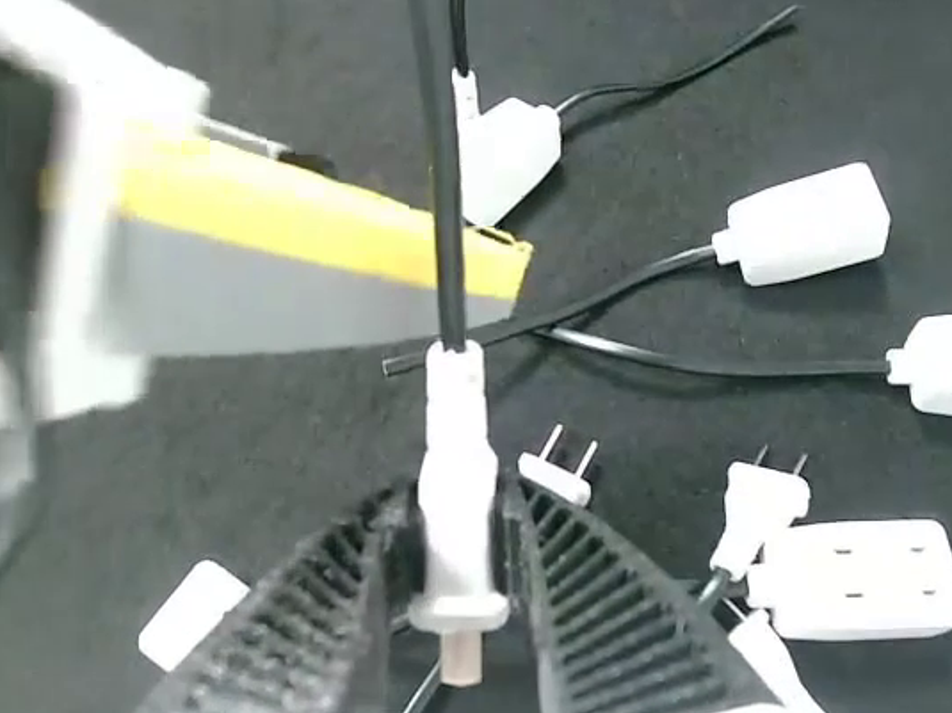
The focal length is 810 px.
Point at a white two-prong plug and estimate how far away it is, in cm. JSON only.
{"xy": [456, 486], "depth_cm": 12.2}
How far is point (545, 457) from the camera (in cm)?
26.2
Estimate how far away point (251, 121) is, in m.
0.353
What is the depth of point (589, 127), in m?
0.338
